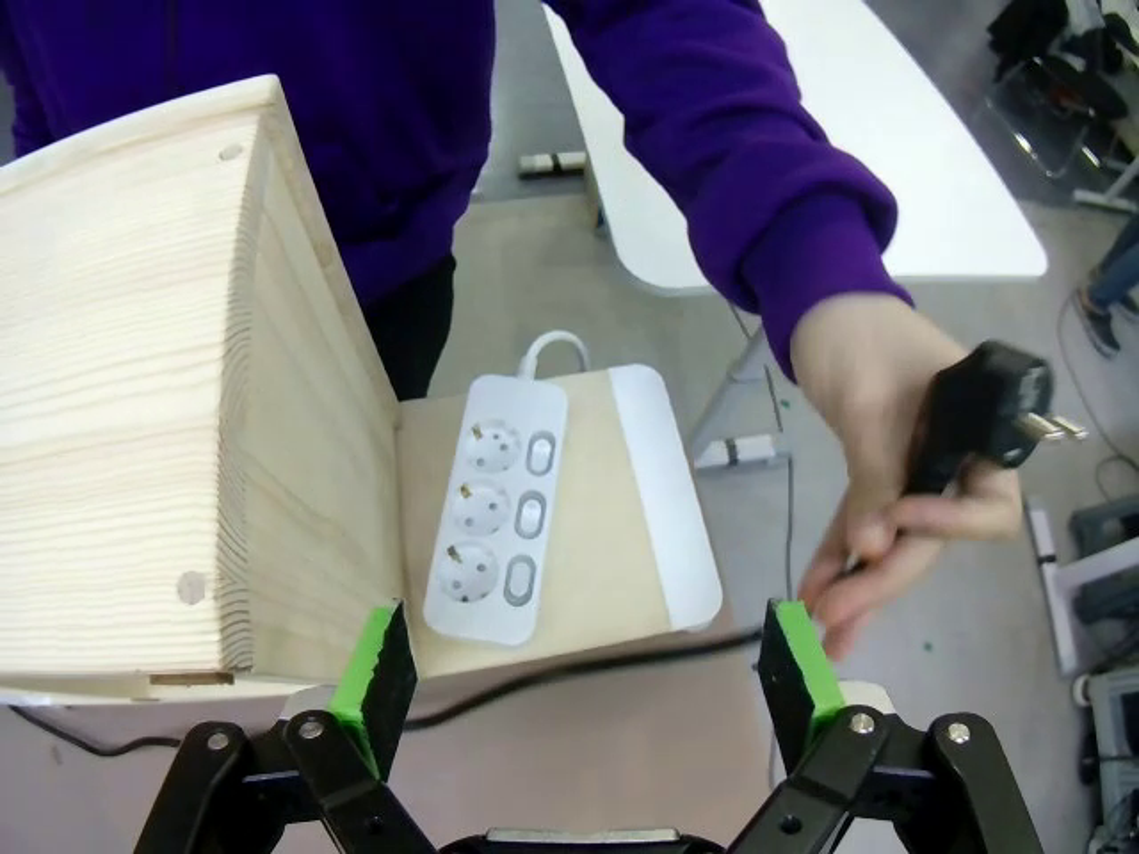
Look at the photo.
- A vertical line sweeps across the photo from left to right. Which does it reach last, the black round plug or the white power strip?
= the black round plug
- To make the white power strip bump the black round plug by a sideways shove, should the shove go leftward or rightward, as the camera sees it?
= rightward
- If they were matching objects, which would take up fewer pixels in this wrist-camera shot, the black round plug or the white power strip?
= the white power strip
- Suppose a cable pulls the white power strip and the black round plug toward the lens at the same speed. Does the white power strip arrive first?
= no
